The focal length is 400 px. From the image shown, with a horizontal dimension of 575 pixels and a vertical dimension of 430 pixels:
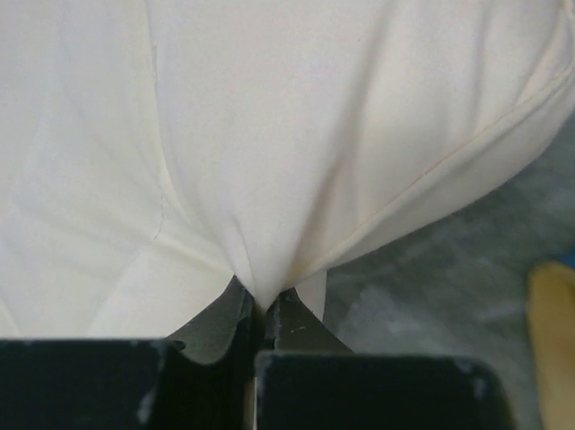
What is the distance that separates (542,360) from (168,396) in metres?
0.20

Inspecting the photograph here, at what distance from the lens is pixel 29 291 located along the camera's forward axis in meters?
0.27

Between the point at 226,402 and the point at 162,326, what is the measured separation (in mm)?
211

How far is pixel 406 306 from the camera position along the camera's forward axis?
0.20m

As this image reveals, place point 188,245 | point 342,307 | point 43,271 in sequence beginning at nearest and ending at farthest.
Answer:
point 342,307 < point 188,245 < point 43,271

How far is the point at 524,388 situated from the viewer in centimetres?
18.9

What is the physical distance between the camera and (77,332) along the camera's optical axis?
0.27 m

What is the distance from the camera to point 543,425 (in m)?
0.19

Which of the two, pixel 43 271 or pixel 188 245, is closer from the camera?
pixel 188 245

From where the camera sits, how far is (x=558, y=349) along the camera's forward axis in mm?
180

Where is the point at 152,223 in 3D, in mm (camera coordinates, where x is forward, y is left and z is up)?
(248, 84, -5)

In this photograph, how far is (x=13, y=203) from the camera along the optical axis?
0.27 metres

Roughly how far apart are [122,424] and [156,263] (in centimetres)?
23.1

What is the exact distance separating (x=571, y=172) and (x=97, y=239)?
0.864ft

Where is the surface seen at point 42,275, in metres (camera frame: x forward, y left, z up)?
(0.268, 0.166, -0.041)

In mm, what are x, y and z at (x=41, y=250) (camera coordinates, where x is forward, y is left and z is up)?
(267, 166, -24)

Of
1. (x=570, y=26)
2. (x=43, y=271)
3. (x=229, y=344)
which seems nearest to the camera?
(x=229, y=344)

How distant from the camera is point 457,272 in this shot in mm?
195

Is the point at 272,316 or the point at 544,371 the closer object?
the point at 272,316

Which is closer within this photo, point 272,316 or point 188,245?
point 272,316

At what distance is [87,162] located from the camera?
0.840 ft

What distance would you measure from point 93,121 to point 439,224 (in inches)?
8.40

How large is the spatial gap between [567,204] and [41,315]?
12.39 inches
